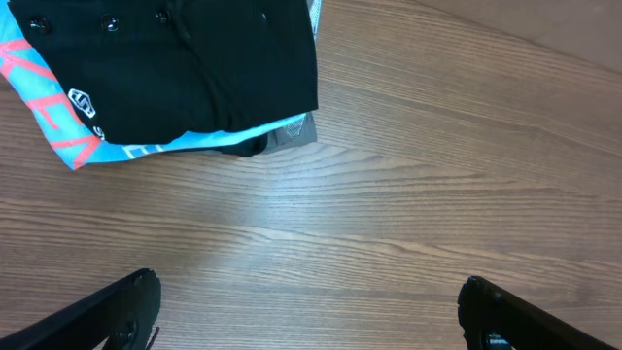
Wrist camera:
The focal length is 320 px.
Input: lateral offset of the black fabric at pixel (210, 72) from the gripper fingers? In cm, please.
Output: About 8 cm to the left, I think.
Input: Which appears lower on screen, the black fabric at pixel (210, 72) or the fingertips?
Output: In the camera image, the fingertips appear lower than the black fabric at pixel (210, 72).
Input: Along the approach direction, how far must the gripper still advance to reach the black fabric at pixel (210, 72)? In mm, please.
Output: 191 mm.
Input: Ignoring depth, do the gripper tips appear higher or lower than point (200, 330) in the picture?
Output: The gripper tips are higher in the picture.
